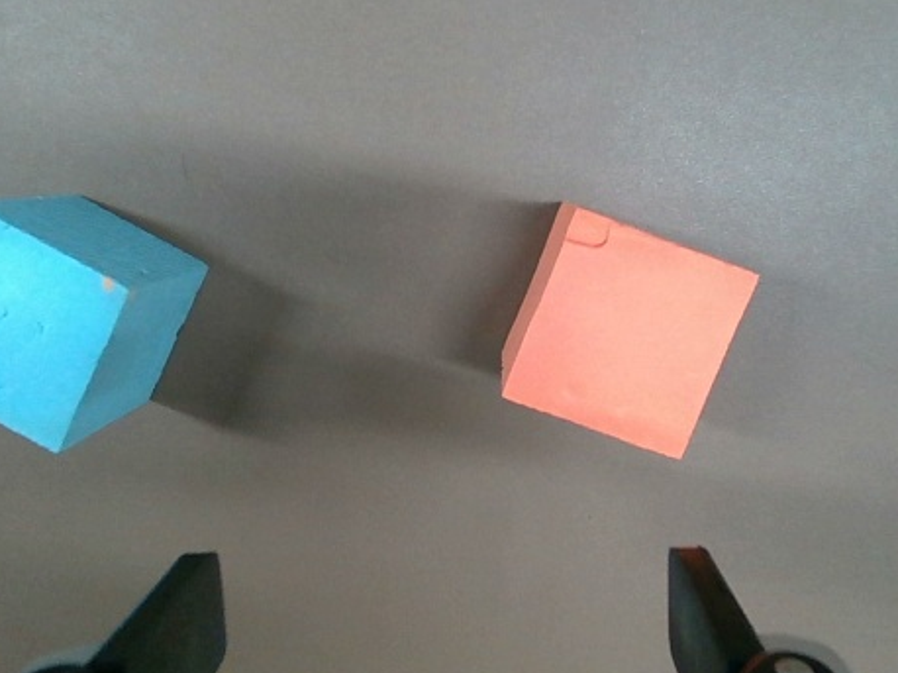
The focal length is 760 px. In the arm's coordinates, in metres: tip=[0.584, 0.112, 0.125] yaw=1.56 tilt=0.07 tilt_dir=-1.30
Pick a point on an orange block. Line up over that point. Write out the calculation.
Orange block: pixel (630, 316)
Spot straight below the gripper: (488, 391)
Gap right in the picture ≈ 0.048 m
Gap up in the picture ≈ 0.040 m
Picture right, in the arm's axes = (cos(yaw), sin(yaw)) = (cos(1.56), sin(1.56)) = (0.011, 1.000)
Picture up, in the arm's axes = (-sin(yaw), cos(yaw)) = (-1.000, 0.011)
Move = gap right × picture right + gap up × picture up = 0.048 × (0.011, 1.000) + 0.040 × (-1.000, 0.011) = (-0.039, 0.048) m
Target = tip + move = (0.584, 0.112) + (-0.039, 0.048) = (0.545, 0.160) m
Distance to move = √((-0.039)² + 0.048²) = 0.062 m
Lined up already (within 0.02 m)? 0.062 ≥ 0.02, so no
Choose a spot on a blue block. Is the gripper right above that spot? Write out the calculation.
Blue block: pixel (57, 307)
Spot straight below the gripper: (488, 391)
Gap right in the picture ≈ -0.129 m
Gap up in the picture ≈ 0.043 m
Picture right, in the arm's axes = (cos(yaw), sin(yaw)) = (cos(1.56), sin(1.56)) = (0.011, 1.000)
Picture up, in the arm's axes = (-sin(yaw), cos(yaw)) = (-1.000, 0.011)
Move = gap right × picture right + gap up × picture up = -0.129 × (0.011, 1.000) + 0.043 × (-1.000, 0.011) = (-0.044, -0.129) m
Target = tip + move = (0.584, 0.112) + (-0.044, -0.129) = (0.540, -0.017) m
Distance to move = √((-0.044)² + (-0.129)²) = 0.136 m
Lined up (within 0.02 m)? 0.136 ≥ 0.02, so no
